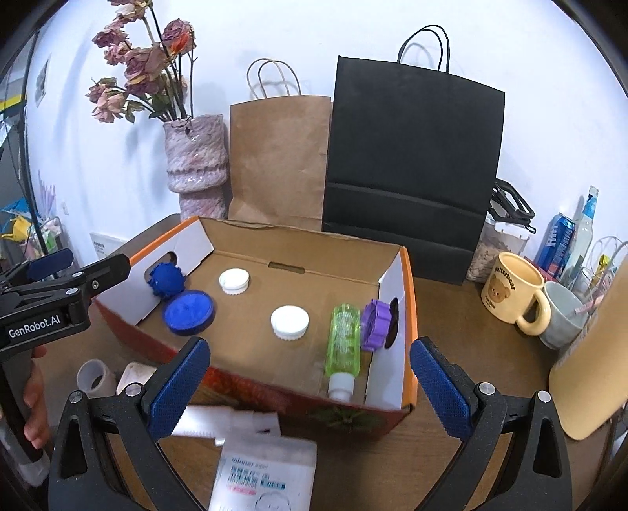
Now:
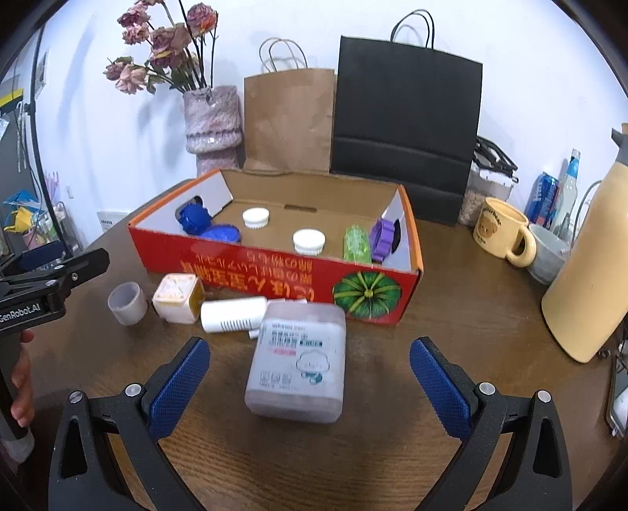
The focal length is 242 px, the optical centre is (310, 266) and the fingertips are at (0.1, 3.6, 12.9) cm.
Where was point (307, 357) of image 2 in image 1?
[267, 498]
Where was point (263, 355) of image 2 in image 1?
[221, 491]
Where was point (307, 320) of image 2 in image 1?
[270, 457]
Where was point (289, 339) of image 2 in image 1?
[249, 478]
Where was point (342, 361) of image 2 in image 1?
[306, 502]
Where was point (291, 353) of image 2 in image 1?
[251, 493]
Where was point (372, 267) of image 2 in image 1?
[352, 405]
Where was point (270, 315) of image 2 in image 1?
[231, 446]
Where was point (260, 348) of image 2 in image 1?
[219, 482]
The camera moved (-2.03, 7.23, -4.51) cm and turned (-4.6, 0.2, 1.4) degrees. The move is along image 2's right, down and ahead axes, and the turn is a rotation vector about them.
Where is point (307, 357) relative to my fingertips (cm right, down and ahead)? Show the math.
Same point in image 1: (267, 498)
Lens distortion: too large to triangulate
Estimated depth ~ 14.7 cm
Right of the camera ~ -0.2 cm
Down from the camera ~ 5.8 cm
From the fingertips = (right, down, depth) - fingertips = (-0.2, 5.8, 14.7) - (0.1, 3.6, 12.9) = (-0.3, 2.2, 1.8) cm
Between the fingers? no
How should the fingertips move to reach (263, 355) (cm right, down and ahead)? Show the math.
Same point in image 1: (221, 491)
Lens distortion: too large to triangulate
Estimated depth ~ 14.8 cm
Right of the camera ~ -3.1 cm
Down from the camera ~ 5.8 cm
From the fingertips = (right, down, depth) - fingertips = (-3.1, 5.8, 14.8) - (0.1, 3.6, 12.9) = (-3.2, 2.2, 1.9) cm
Between the fingers? no
